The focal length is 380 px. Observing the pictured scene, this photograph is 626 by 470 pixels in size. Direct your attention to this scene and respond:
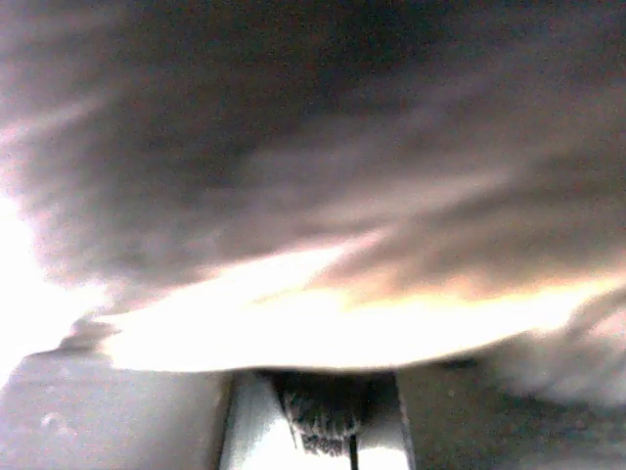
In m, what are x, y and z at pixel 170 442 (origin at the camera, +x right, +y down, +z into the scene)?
(-0.011, 0.017, 0.029)

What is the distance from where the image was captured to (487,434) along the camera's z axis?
2.7 cm

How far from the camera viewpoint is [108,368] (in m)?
0.032

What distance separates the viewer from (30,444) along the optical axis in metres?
0.028

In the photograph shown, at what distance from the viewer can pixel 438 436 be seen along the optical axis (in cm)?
2.8

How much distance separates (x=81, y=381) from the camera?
31mm

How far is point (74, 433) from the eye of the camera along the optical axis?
0.028 meters

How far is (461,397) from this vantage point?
0.096 ft

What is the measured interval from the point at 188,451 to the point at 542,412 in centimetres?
3.0

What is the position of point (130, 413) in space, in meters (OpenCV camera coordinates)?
(-0.014, 0.014, 0.029)

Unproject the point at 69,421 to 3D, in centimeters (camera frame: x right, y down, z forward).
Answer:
(-1.9, 1.5, 2.9)

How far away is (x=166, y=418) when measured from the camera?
0.096 ft

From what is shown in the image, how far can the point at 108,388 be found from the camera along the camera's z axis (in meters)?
0.031
